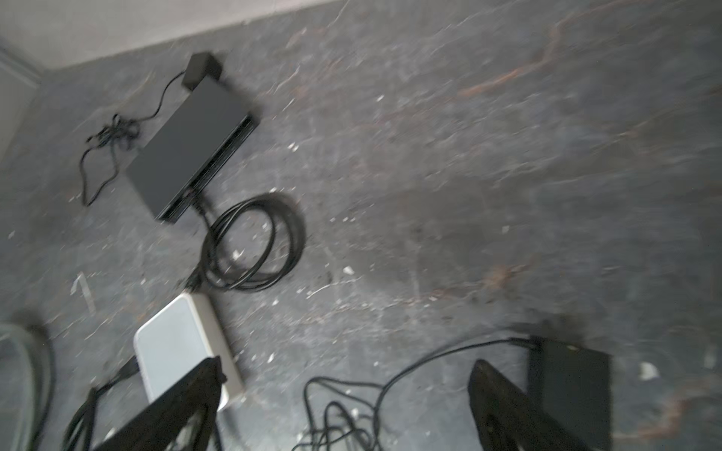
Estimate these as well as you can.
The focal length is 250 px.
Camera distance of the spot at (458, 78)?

10.1 in.

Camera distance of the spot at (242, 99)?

13.3 in.

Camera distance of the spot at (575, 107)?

8.5 in.

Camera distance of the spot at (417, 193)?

9.2 in.

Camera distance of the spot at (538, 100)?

9.0 in.

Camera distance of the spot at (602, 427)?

5.6 in.

